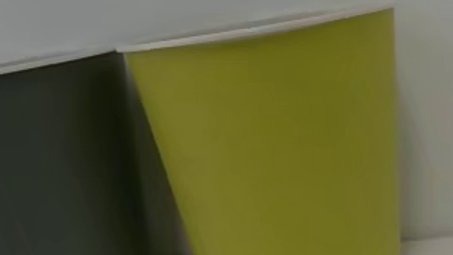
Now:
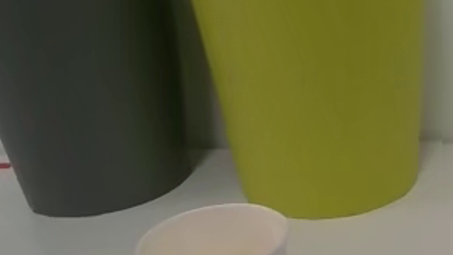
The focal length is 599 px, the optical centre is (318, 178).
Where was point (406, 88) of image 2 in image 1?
[385, 202]
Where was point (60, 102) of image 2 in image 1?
[10, 243]
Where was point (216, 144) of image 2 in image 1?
out of view
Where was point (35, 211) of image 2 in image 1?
out of view
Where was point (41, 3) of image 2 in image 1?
out of view
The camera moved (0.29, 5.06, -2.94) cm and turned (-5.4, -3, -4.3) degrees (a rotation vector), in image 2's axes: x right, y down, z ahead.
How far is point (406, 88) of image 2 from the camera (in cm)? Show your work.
Match in image 1: (385, 202)
Lens distortion: small
With the camera's turn undone = (385, 202) rotated by (5.4, 3, 4.3) degrees = (417, 152)
Disparity in y = 152 - 88 = 64 px
Pixels from centre = 152 - 178 = -26 px
Depth = (focal length * move down - pixels from centre * move ahead) / disparity = (599 * 5.06 - (-26) * (-2.94)) / 64 = (3030.94 - 76.44) / 64 = 2954.5 / 64 = 46.2 cm
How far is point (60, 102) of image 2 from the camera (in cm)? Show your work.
Match in image 1: (10, 243)
Lens distortion: small
With the camera's turn undone = (10, 243) rotated by (5.4, 3, 4.3) degrees = (48, 164)
Disparity in y = 164 - 102 = 62 px
Pixels from centre = 164 - 178 = -14 px
Depth = (focal length * move down - pixels from centre * move ahead) / disparity = (599 * 5.06 - (-14) * (-2.94)) / 62 = (3030.94 - 41.16) / 62 = 2989.78 / 62 = 48.2 cm
